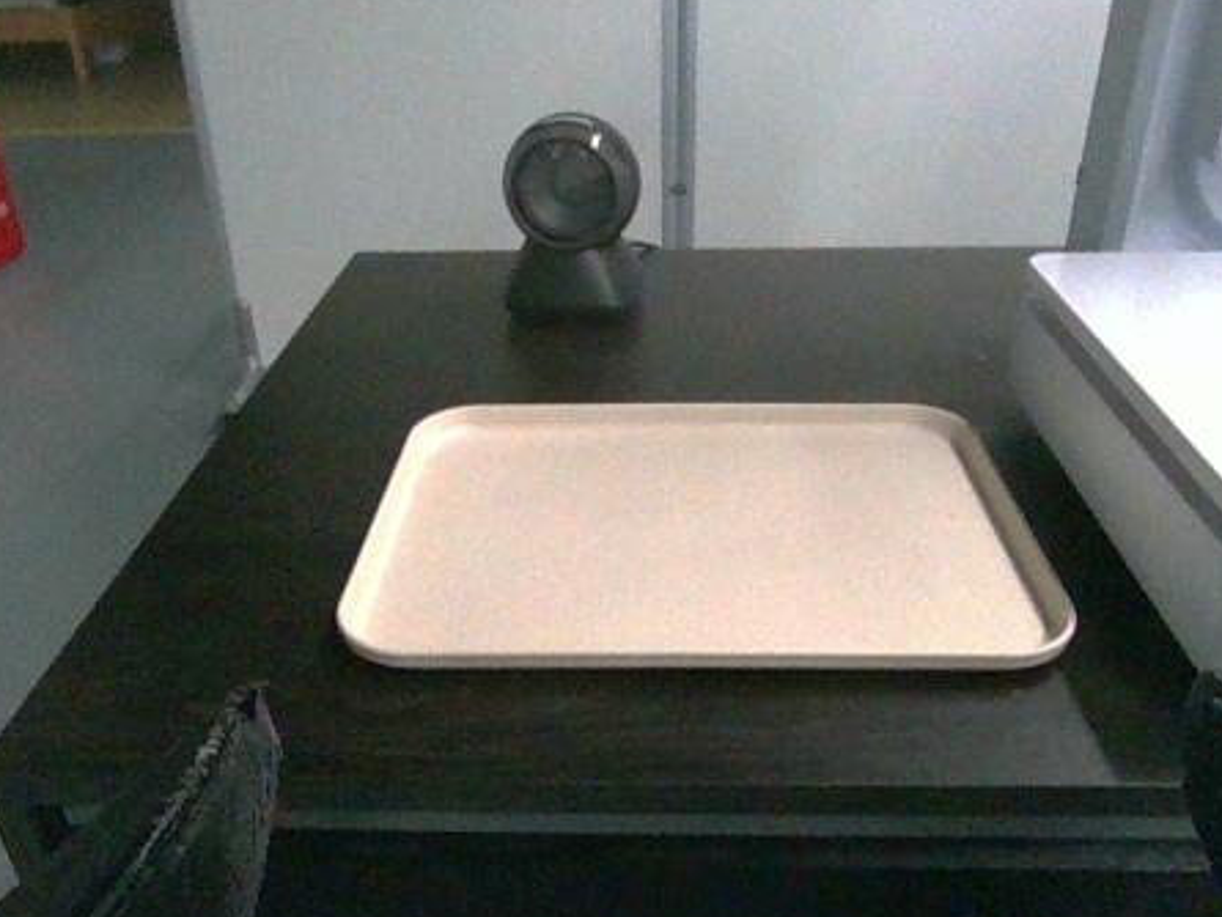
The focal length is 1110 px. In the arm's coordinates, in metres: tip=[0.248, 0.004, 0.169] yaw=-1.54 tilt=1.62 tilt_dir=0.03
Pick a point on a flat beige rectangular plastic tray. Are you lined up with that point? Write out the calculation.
Flat beige rectangular plastic tray: at (707, 536)
Where the gripper would land if it went straight down: below the picture
Gap right in the picture ≈ 0.033 m
Gap up in the picture ≈ 0.375 m
Picture right, in the arm's axes = (cos(yaw), sin(yaw)) = (cos(-1.54), sin(-1.54)) = (0.031, -1.000)
Picture up, in the arm's axes = (-sin(yaw), cos(yaw)) = (1.000, 0.031)
Move = gap right * picture right + gap up * picture up = 0.033 * (0.031, -1.000) + 0.375 * (1.000, 0.031) = (0.376, -0.021) m
New position = tip + move = (0.248, 0.004) + (0.376, -0.021) = (0.624, -0.017) m
Length of the move = sqrt(0.376^2 + (-0.021)^2) = 0.377 m
Lined up (within 0.02 m)? 0.377 >= 0.02, so no
